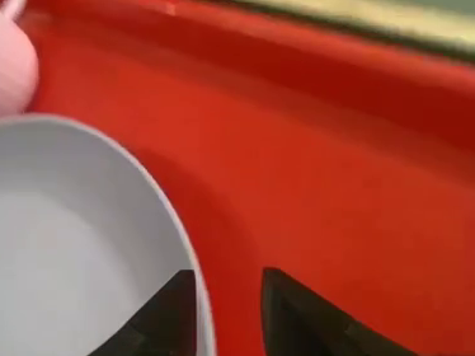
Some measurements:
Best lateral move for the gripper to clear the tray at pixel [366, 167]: left.
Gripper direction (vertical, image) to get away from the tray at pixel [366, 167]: down.
